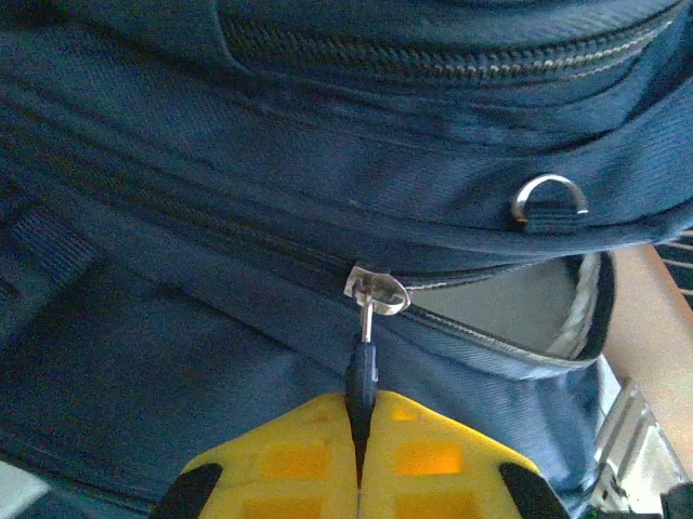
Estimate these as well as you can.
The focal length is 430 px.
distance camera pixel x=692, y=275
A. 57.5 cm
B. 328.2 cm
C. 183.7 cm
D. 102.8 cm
A.
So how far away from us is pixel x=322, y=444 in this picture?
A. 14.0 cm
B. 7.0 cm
B.
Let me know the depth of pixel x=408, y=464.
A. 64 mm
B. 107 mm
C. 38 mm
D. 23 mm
A.
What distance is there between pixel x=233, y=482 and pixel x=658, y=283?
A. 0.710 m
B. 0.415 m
A.
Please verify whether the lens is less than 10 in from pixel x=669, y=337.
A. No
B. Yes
A.
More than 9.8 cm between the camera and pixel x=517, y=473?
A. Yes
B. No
B.
